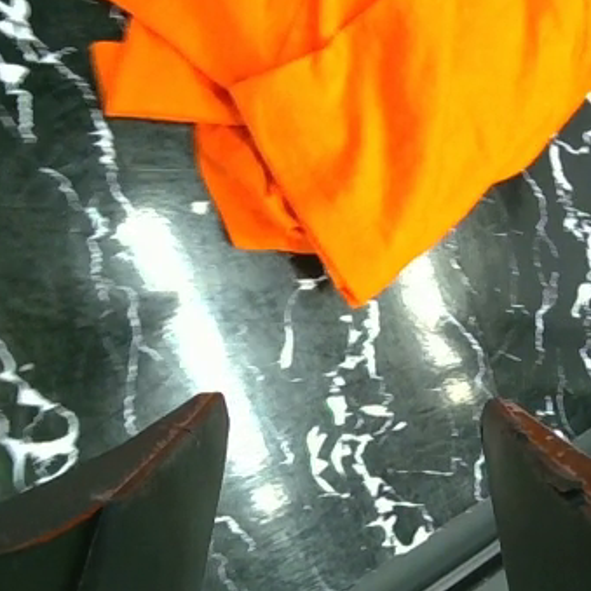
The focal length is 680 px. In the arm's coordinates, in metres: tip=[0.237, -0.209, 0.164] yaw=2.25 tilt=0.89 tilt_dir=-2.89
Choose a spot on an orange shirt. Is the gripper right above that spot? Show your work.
Orange shirt: at (370, 58)
Where the gripper would land: (191, 342)
Offset right in the image ~ 0.056 m
Offset up in the image ~ 0.110 m
Image right, in the arm's axes = (cos(yaw), sin(yaw)) = (cos(2.25), sin(2.25)) = (-0.628, 0.778)
Image up, in the arm's axes = (-sin(yaw), cos(yaw)) = (-0.778, -0.628)
Move = offset right * image right + offset up * image up = 0.056 * (-0.628, 0.778) + 0.110 * (-0.778, -0.628) = (-0.121, -0.026) m
Target = tip + move = (0.237, -0.209) + (-0.121, -0.026) = (0.116, -0.235) m
Distance to move = sqrt((-0.121)**2 + (-0.026)**2) = 0.124 m
Lined up (within 0.02 m)? 0.124 >= 0.02, so no
